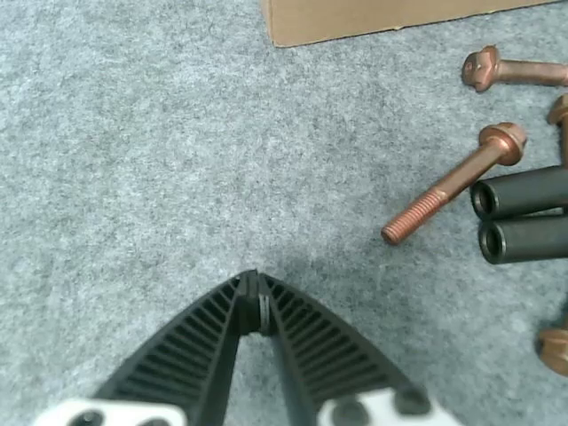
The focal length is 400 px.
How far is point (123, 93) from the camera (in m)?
0.200
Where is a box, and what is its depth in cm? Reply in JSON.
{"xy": [296, 22], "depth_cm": 19.6}
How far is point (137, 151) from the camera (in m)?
0.188
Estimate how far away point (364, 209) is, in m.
0.176
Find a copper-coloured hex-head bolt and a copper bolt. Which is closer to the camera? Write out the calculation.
Copper-coloured hex-head bolt: at (503, 139), depth: about 17.0 cm
Copper bolt: at (553, 339), depth: about 14.5 cm
Depths: 14.5 < 17.0
Answer: copper bolt
